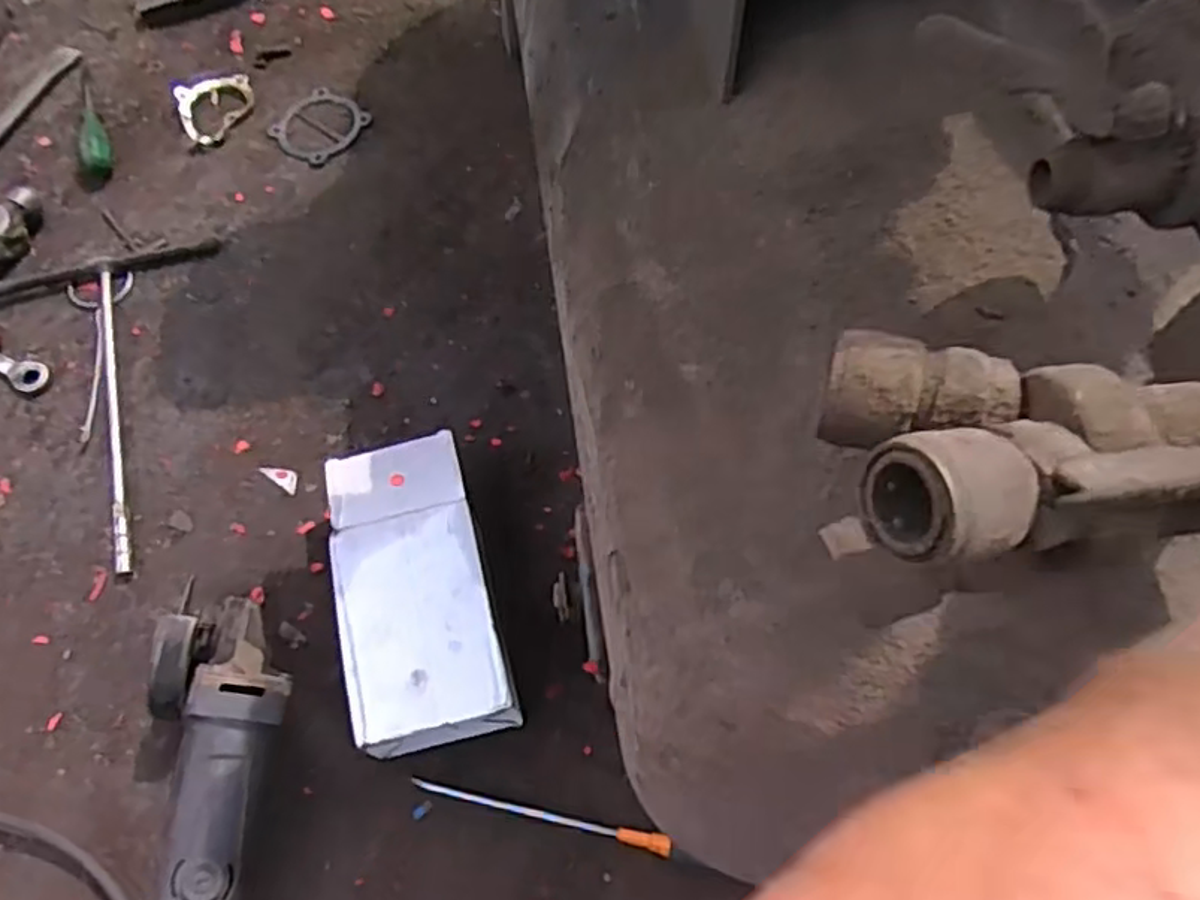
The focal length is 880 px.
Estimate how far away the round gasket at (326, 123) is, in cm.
88.4
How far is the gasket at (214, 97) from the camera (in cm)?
91.1
